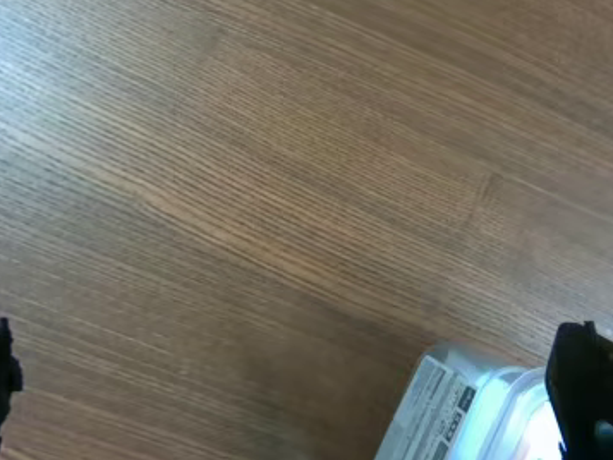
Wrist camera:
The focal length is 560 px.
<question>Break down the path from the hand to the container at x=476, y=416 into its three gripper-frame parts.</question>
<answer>Right by 2.9 inches, down by 4.3 inches, forward by 3.0 inches</answer>
